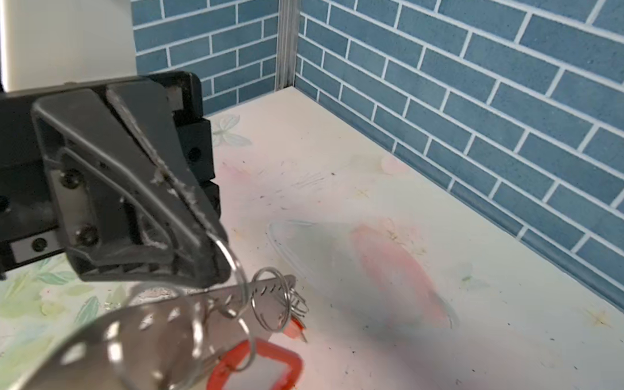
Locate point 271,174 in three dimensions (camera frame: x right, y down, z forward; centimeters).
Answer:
(-7.3, -3.2, 66.9)

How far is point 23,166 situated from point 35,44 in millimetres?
40

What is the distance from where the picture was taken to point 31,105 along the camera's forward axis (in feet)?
0.360

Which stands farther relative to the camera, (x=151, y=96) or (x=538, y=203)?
(x=538, y=203)

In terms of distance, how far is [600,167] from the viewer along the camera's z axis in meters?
0.552

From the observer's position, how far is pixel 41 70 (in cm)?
12.7

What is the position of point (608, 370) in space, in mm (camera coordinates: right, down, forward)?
(330, 189, 499)

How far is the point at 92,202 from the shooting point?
118mm

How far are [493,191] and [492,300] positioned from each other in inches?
7.25

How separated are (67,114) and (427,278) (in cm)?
51.7

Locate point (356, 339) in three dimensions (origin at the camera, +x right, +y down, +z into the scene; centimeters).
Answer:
(5.0, 16.3, 47.3)

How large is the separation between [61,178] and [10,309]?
1.478ft

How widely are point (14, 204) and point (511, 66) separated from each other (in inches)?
24.01

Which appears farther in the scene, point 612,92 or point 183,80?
point 612,92

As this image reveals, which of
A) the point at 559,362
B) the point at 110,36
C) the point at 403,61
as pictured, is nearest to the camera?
the point at 110,36

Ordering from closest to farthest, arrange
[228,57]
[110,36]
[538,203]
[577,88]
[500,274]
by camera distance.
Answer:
[110,36], [577,88], [500,274], [538,203], [228,57]

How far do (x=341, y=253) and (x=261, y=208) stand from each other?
0.141 metres

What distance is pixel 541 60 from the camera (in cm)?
55.8

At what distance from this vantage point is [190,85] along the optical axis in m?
0.165

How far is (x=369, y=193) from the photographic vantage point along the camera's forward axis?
2.176ft

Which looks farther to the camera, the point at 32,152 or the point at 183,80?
the point at 183,80

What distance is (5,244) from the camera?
0.119m

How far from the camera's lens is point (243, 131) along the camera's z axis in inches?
29.64
